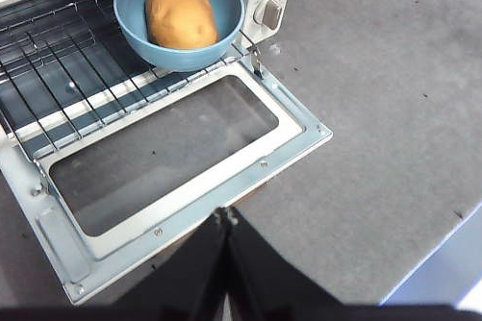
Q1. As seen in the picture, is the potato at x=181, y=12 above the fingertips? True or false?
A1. True

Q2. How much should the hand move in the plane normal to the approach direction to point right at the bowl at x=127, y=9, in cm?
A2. Left: 9.4 centimetres; up: 3.6 centimetres

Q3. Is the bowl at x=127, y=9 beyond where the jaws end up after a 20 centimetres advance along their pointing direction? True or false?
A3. True

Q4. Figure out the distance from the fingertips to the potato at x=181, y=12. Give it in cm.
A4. Roughly 30.6 centimetres

